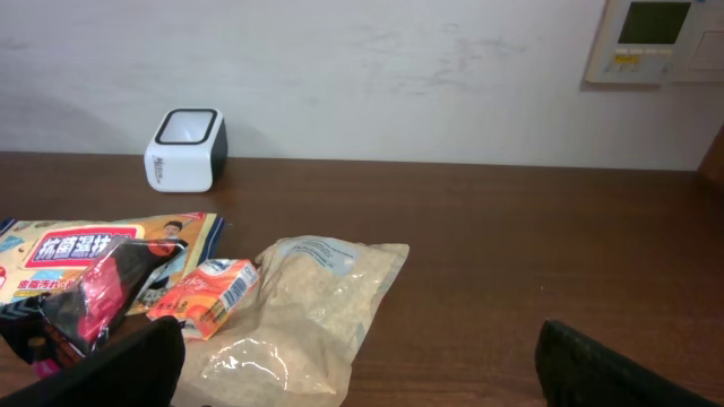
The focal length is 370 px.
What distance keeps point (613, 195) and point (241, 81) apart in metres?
0.59

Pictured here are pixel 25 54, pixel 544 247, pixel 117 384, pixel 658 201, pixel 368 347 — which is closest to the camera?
pixel 117 384

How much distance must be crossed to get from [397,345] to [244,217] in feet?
0.85

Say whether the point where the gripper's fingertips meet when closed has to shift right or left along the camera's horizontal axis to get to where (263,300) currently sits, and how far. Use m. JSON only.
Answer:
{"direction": "left", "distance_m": 0.077}

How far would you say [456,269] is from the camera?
0.38m

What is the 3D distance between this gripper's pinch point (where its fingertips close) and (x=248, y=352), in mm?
183

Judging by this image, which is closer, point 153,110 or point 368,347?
point 368,347

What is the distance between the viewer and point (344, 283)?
327 millimetres

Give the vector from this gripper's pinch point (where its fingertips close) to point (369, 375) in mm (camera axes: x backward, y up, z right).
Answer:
(-177, -94, 8)

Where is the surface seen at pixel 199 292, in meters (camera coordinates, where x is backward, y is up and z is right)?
(-0.282, -0.069, -0.123)

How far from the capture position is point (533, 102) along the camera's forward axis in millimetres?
577

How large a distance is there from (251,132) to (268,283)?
368 millimetres

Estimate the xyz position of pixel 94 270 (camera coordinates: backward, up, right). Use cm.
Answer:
(-29.5, -5.6, -21.4)

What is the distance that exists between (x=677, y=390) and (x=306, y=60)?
567mm

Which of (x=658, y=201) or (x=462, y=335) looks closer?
(x=462, y=335)

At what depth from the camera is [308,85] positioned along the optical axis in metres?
0.57

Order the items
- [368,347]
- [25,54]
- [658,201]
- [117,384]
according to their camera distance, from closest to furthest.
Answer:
[117,384] → [368,347] → [658,201] → [25,54]

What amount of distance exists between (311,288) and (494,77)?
0.44 meters

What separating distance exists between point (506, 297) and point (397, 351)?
0.12m

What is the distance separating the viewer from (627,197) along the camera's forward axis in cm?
53.4

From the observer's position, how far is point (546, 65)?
0.55 metres

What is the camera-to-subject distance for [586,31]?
0.52m

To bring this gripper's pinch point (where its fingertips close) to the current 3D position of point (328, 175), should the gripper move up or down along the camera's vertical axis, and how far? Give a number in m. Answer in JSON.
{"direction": "up", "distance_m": 0.076}

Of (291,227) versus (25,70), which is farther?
(25,70)

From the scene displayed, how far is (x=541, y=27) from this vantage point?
522 millimetres

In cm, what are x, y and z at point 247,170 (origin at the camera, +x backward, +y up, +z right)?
(-58.6, 5.1, -17.8)

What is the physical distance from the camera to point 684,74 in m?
0.54
